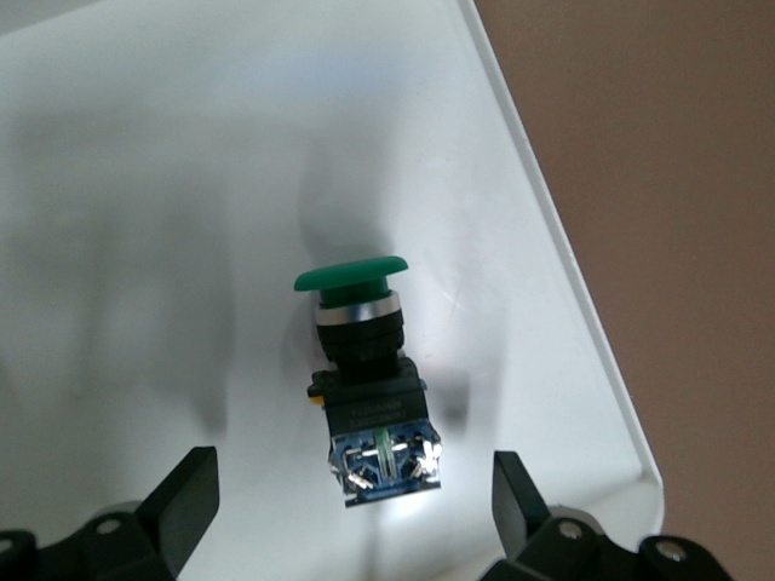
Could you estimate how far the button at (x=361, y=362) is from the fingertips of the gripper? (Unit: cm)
3.6 centimeters

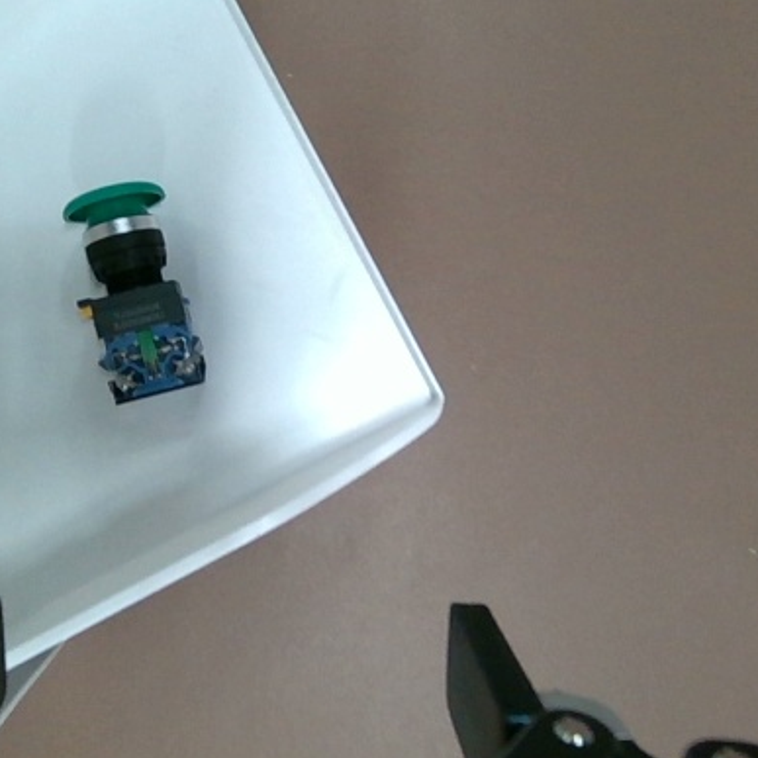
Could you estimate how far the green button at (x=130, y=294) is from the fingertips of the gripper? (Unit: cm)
14.8 centimeters

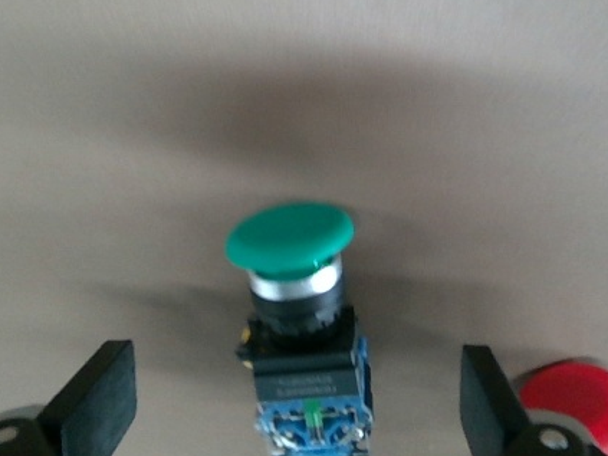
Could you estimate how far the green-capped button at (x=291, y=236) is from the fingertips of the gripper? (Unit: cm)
3.6 centimeters

